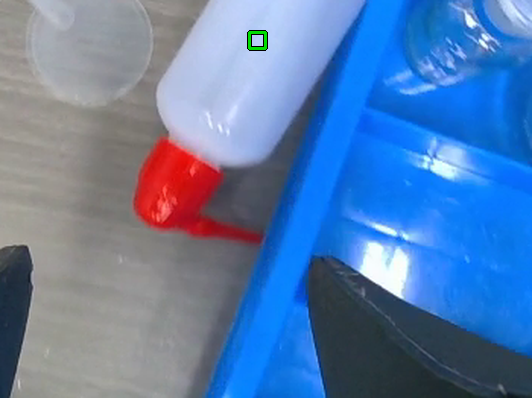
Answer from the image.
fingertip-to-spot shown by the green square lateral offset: 3.5cm to the right
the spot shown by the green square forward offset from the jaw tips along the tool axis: 12.3cm
